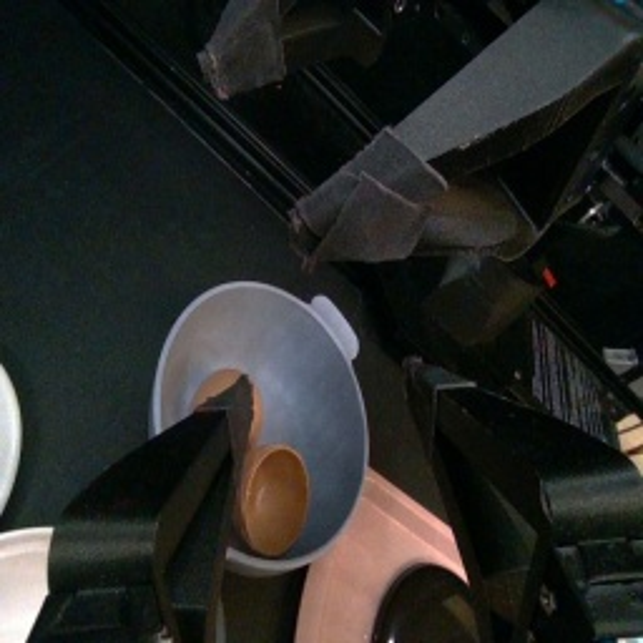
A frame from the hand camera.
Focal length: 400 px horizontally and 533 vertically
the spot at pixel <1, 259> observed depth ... 9 in.
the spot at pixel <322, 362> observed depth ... 11 in.
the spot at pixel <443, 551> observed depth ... 11 in.
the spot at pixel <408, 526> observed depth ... 11 in.
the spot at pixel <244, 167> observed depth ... 15 in.
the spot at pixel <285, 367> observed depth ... 11 in.
